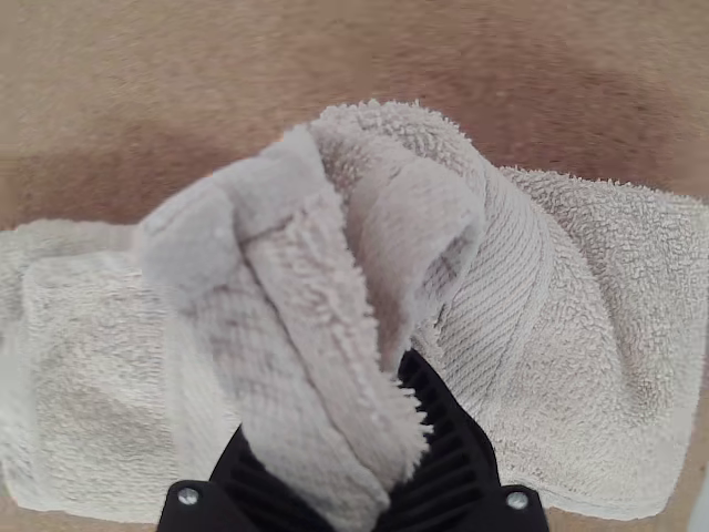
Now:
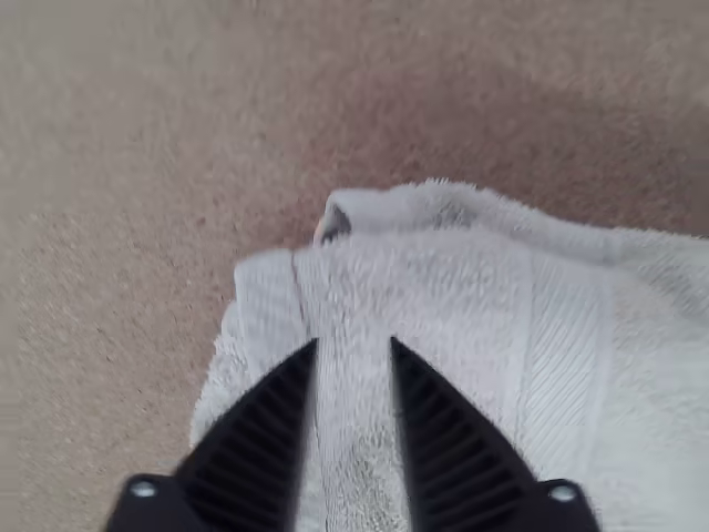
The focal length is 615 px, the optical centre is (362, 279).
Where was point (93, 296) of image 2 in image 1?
out of view
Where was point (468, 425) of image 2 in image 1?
on the gripper
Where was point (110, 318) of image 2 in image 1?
out of view
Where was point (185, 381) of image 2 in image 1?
out of view
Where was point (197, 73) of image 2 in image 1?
out of view
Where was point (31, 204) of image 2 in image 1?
out of view
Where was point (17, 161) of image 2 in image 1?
out of view
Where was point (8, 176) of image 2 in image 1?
out of view
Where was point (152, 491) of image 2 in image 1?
on the gripper
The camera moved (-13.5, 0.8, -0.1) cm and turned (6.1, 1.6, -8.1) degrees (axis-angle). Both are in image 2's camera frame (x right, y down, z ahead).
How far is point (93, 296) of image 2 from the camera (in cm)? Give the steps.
Same point in image 1: out of view, so can't triangulate
Depth by eye ≈ 18.4 cm
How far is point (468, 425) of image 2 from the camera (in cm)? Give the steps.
Same point in image 1: it moves with the camera, so can't triangulate
Depth by eye ≈ 11.3 cm
